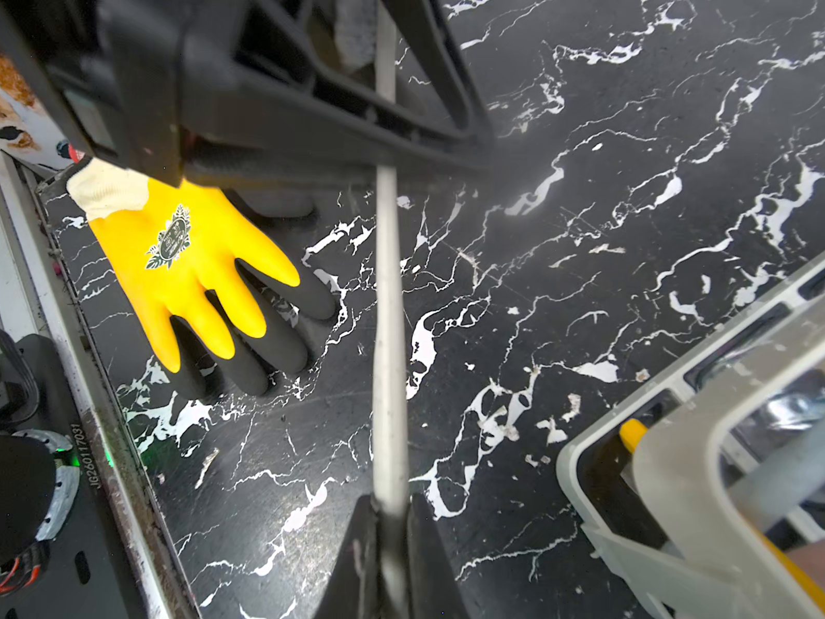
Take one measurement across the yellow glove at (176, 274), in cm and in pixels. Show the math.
Real size ≈ 9.2 cm
Endpoints: (130, 302), (256, 227)
Size in pixels = √((256 - 130)² + (302 - 227)²) = 147 px
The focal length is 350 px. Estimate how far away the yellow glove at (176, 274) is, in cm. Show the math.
Distance = focal length · real size / size in pixels = 350 · 9.2 / 147 = 21.9 cm
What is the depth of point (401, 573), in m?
0.068
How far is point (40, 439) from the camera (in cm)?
19.7
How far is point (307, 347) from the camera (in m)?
0.219
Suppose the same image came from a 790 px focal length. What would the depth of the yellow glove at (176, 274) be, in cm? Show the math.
Distance = focal length · real size / size in pixels = 790 · 9.2 / 147 = 49.4 cm
